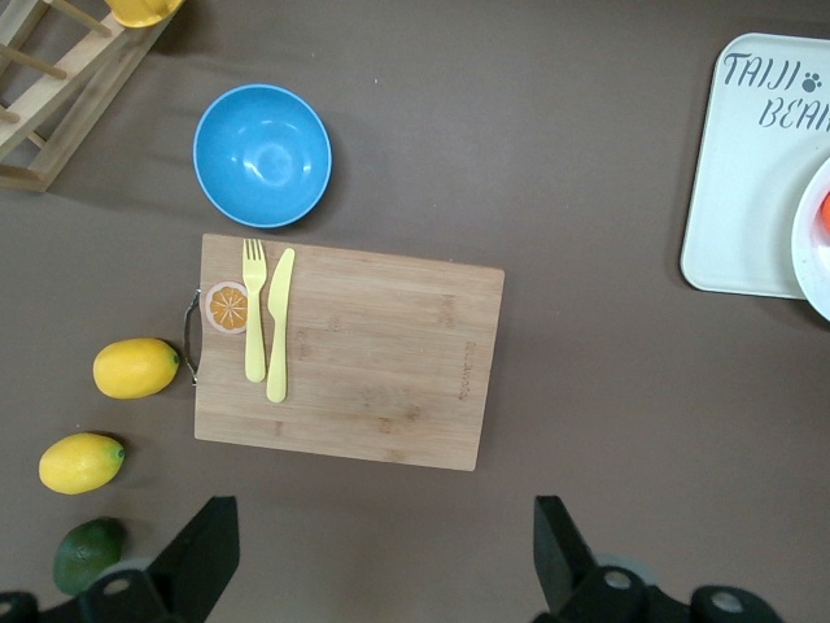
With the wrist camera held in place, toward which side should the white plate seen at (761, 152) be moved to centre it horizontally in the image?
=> Left.
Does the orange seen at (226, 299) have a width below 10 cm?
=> Yes.
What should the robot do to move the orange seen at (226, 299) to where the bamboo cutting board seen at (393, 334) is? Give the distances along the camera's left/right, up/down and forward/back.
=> 18.4 cm to the right, then 3.9 cm down, then 1.2 cm forward.
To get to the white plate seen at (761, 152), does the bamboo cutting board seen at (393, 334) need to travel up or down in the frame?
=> Up.
